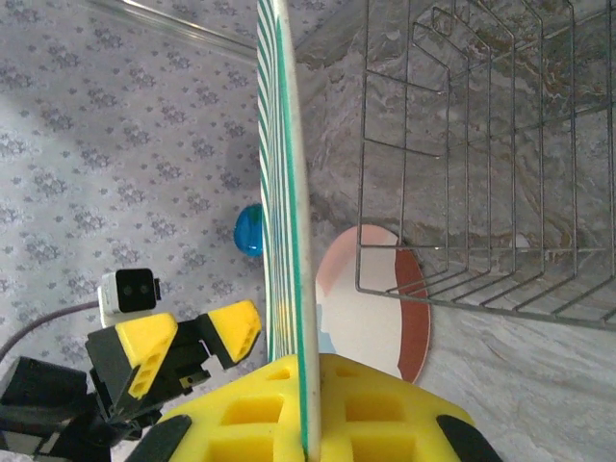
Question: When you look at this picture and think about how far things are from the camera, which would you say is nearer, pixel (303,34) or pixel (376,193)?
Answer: pixel (376,193)

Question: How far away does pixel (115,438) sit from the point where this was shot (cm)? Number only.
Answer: 35.3

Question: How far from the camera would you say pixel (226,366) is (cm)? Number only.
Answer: 36.9

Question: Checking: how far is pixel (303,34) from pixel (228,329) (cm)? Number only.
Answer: 66.4

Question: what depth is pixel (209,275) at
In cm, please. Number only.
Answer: 79.0

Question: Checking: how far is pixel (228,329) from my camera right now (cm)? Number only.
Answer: 37.0

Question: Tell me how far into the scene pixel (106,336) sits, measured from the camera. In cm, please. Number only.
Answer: 27.0

